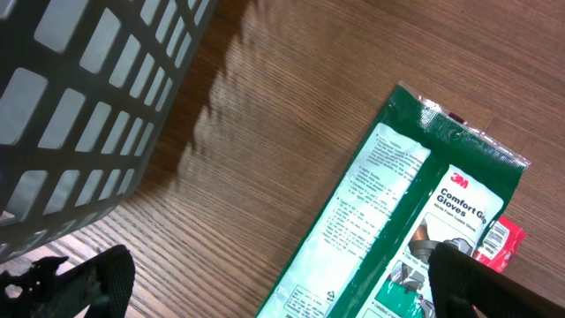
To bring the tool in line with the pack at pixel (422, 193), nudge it right.
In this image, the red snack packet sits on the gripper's right.
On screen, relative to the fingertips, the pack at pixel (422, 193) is higher.
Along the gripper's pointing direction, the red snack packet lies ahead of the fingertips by 117 mm.
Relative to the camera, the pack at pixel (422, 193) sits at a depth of 244 mm.
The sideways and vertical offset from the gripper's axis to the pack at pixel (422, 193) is 119 mm to the right and 61 mm down.
